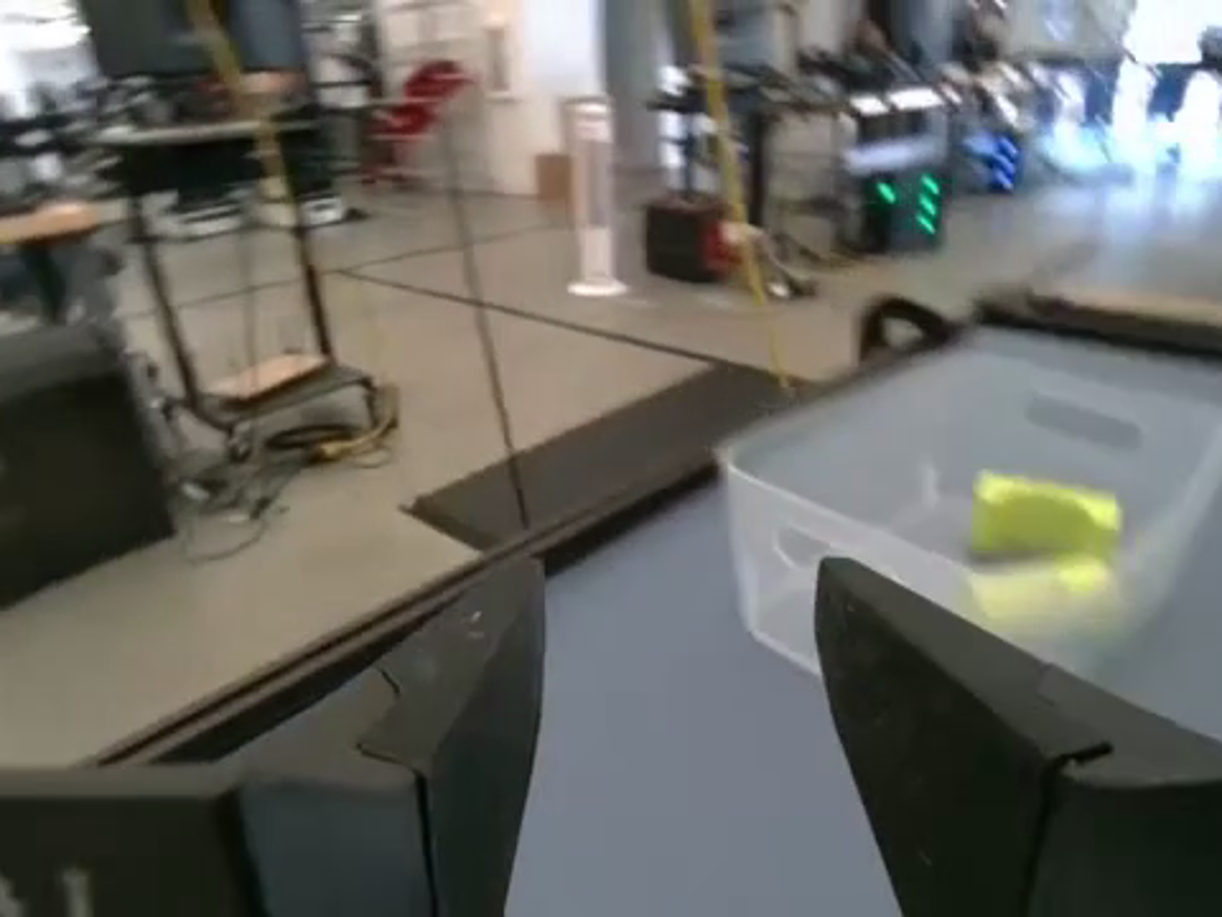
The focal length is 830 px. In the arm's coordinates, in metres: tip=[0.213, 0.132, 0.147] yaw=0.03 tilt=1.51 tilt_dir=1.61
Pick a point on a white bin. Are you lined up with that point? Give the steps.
White bin: at (851, 472)
Spot straight below the gripper: below the picture
Offset right in the picture ≈ 0.099 m
Offset up in the picture ≈ 0.283 m
Picture right, in the arm's axes = (cos(yaw), sin(yaw)) = (cos(0.03), sin(0.03)) = (1.000, 0.030)
Picture up, in the arm's axes = (-sin(yaw), cos(yaw)) = (-0.030, 1.000)
Move = offset right · picture right + offset up · picture up = 0.099 · (1.000, 0.030) + 0.283 · (-0.030, 1.000) = (0.091, 0.286) m
Target = tip + move = (0.213, 0.132) + (0.091, 0.286) = (0.304, 0.418) m
Distance to move = √(0.091² + 0.286²) = 0.300 m
Lined up (within 0.02 m)? 0.300 ≥ 0.02, so no
